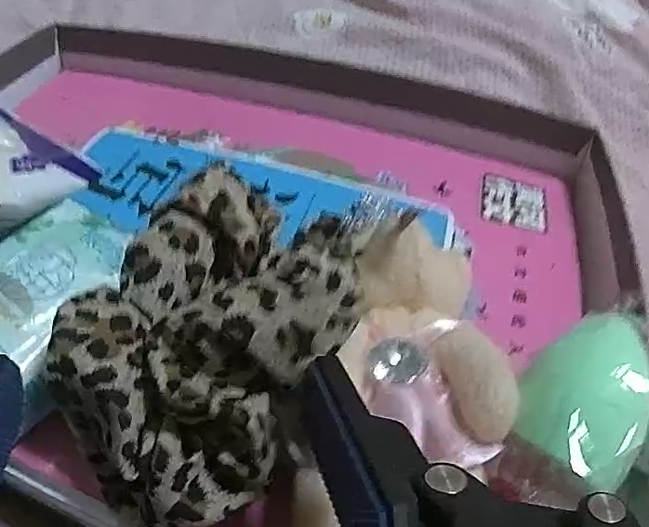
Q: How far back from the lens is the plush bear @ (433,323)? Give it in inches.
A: 6.2 in
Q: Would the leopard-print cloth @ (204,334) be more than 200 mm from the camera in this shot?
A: no
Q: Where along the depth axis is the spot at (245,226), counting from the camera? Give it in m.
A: 0.144 m
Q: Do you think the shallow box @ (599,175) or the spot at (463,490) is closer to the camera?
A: the spot at (463,490)
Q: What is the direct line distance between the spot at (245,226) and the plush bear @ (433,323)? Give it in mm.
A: 59 mm
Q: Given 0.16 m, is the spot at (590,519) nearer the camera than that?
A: yes
